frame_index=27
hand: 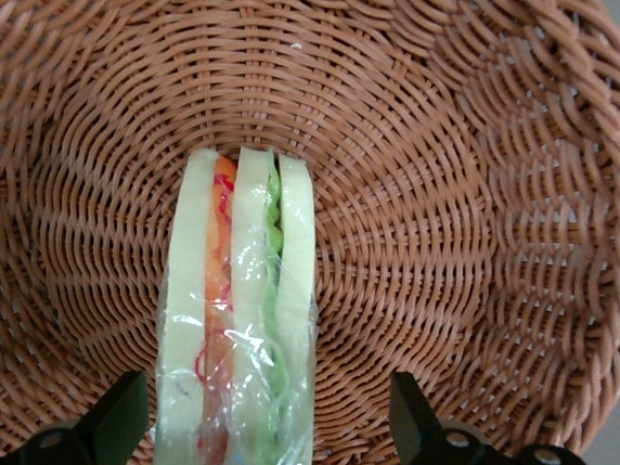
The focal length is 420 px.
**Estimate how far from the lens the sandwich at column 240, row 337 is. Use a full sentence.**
The estimated depth of the sandwich at column 240, row 337 from the camera is 12.6 cm.

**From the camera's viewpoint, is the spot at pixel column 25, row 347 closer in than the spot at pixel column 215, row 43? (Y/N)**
N

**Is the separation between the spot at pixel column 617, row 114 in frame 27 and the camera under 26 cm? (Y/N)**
Y

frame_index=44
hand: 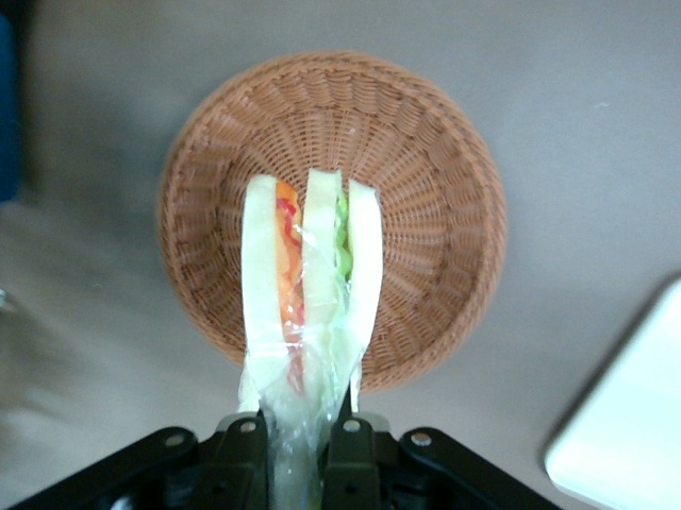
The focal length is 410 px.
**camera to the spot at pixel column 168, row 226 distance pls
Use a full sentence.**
The spot at pixel column 168, row 226 appears at a camera distance of 36.3 cm.

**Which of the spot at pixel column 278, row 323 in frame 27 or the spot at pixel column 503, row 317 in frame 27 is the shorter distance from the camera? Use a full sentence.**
Of the spot at pixel column 278, row 323 in frame 27 and the spot at pixel column 503, row 317 in frame 27, the shallower in depth is the spot at pixel column 278, row 323 in frame 27.

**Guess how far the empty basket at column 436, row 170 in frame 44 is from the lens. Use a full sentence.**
In camera coordinates, the empty basket at column 436, row 170 in frame 44 has a depth of 36.4 cm.

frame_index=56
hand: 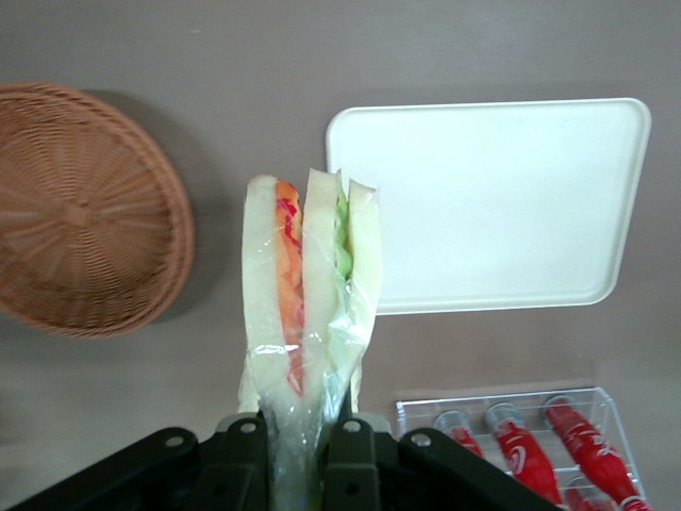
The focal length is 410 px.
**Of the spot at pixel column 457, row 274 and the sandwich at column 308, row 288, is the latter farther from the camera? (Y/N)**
N

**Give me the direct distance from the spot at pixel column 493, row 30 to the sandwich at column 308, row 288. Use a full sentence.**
Measured in 3D, the distance from the spot at pixel column 493, row 30 to the sandwich at column 308, row 288 is 44.3 cm.

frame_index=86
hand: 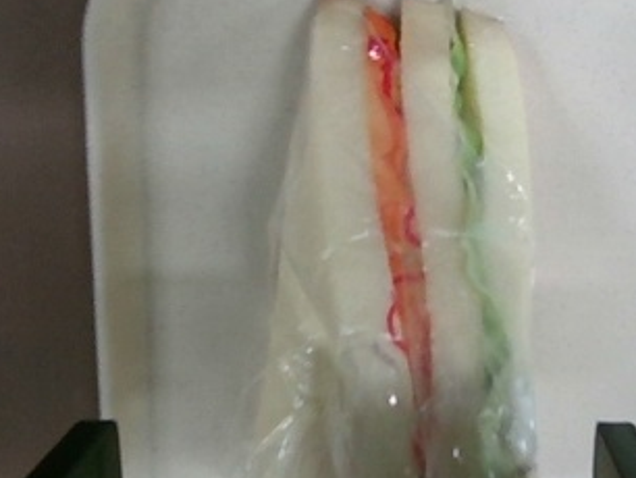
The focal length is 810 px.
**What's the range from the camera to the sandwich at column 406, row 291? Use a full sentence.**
The distance from the camera to the sandwich at column 406, row 291 is 16.6 cm.

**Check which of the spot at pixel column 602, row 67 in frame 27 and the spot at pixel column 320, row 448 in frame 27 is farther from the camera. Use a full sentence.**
As for the spot at pixel column 602, row 67 in frame 27 and the spot at pixel column 320, row 448 in frame 27, the farther away is the spot at pixel column 320, row 448 in frame 27.

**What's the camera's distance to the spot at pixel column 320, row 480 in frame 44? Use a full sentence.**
The spot at pixel column 320, row 480 in frame 44 lies at roughly 11.8 cm from the camera.

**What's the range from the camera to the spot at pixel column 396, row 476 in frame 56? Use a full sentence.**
The spot at pixel column 396, row 476 in frame 56 is at a depth of 10.6 cm.

